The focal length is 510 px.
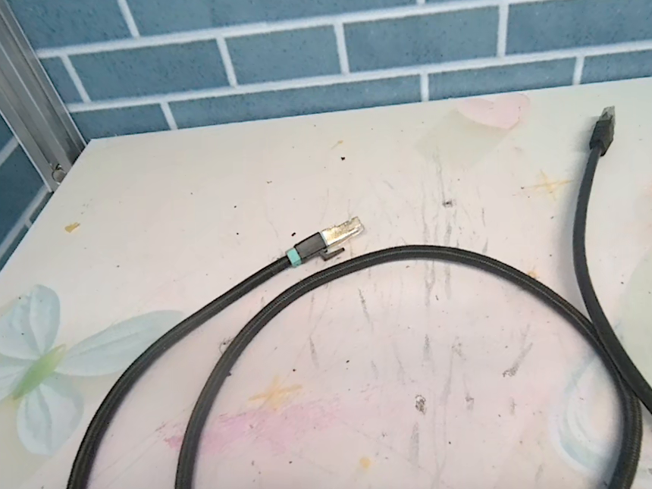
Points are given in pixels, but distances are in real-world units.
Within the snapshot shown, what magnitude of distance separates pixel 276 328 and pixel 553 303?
136 mm

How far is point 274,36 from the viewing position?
0.431 m

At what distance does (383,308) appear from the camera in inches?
9.94

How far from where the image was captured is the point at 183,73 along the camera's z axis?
458 mm

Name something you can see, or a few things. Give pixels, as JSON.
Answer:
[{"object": "black braided cable", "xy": [190, 449]}]

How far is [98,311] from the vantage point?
0.967 feet

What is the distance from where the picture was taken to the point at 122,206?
0.371 m

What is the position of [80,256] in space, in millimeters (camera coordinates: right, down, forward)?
(-147, 10, 339)

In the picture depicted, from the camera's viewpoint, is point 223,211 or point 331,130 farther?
point 331,130

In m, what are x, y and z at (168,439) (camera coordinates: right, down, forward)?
(-0.067, 0.080, 0.221)

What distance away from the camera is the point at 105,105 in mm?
484

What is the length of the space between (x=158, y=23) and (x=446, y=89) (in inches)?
8.98

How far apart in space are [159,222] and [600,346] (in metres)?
0.270

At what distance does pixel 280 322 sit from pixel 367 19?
25.6 centimetres

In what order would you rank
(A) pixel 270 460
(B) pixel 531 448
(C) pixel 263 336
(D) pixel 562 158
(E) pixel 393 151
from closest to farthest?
(B) pixel 531 448, (A) pixel 270 460, (C) pixel 263 336, (D) pixel 562 158, (E) pixel 393 151

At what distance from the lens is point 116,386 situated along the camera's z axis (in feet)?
0.795

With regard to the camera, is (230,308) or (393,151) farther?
(393,151)

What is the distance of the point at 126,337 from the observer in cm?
27.4
